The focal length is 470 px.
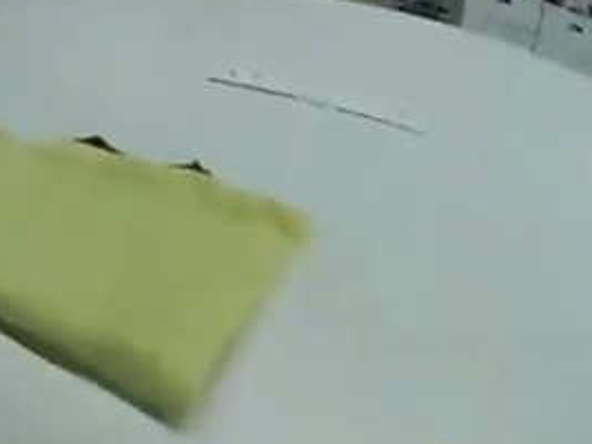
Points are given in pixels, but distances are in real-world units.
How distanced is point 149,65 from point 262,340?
49.5 centimetres

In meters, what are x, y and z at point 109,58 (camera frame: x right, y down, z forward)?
(-0.274, -0.259, 0.656)

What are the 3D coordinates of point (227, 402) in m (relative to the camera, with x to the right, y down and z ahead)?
(-0.037, 0.107, 0.262)

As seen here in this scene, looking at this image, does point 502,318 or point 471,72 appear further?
point 471,72

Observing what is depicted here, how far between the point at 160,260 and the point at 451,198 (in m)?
0.288

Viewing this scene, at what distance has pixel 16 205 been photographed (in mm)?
364

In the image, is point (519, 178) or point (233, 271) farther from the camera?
point (519, 178)

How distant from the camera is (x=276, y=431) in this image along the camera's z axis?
0.829 feet

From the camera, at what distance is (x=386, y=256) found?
38.0cm

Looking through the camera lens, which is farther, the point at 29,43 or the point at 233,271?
the point at 29,43

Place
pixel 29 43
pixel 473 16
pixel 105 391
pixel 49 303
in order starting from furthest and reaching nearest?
pixel 473 16 → pixel 29 43 → pixel 49 303 → pixel 105 391

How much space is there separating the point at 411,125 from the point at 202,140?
0.258 m

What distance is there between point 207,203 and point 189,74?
31.0 cm

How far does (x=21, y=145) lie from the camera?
1.435ft

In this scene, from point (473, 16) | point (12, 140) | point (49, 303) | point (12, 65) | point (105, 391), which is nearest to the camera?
point (105, 391)

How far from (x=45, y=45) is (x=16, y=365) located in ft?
2.186

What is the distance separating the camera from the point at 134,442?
232 mm

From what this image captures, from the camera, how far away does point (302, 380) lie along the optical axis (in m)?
0.282

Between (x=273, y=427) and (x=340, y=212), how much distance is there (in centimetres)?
21.0

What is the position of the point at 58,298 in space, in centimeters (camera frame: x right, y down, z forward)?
(-16.4, 5.4, 29.5)

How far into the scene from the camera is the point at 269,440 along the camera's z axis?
0.248 metres

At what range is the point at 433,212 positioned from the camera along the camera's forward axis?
0.434 m

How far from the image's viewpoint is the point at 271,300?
1.078ft
